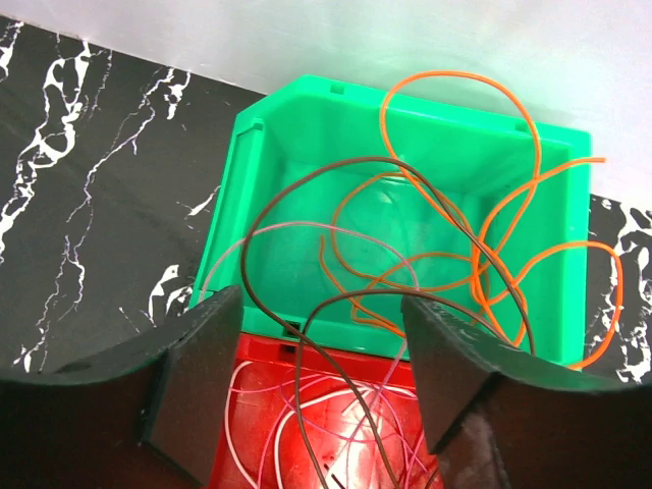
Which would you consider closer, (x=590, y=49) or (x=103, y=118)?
(x=590, y=49)

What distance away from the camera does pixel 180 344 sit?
0.288 feet

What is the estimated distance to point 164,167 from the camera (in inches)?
9.96

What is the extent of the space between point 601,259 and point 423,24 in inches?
7.63

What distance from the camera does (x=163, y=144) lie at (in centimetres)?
25.6

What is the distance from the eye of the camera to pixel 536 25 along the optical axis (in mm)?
160

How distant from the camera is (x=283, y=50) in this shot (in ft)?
0.72

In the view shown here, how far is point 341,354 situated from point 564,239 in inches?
4.43

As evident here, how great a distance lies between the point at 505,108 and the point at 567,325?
113 millimetres

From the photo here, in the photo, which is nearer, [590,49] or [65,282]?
[590,49]

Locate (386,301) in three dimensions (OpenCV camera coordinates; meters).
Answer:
(0.036, 0.032, 0.240)

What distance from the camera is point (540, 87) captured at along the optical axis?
0.19 m

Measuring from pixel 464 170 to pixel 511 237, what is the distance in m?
0.05

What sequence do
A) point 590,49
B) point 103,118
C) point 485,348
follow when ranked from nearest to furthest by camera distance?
point 485,348, point 590,49, point 103,118

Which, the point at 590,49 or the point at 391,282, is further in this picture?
the point at 391,282

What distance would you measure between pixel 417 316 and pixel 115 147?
228mm

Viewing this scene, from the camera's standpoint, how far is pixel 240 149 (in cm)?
22.1

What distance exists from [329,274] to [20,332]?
0.595 ft

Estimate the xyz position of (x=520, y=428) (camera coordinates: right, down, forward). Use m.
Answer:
(0.030, 0.028, 0.062)

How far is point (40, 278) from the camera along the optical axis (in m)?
0.23

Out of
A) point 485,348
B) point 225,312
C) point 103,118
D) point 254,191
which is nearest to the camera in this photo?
point 485,348

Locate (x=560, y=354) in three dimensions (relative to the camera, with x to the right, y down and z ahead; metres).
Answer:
(0.098, 0.045, 0.166)

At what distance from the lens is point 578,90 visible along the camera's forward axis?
0.19 metres
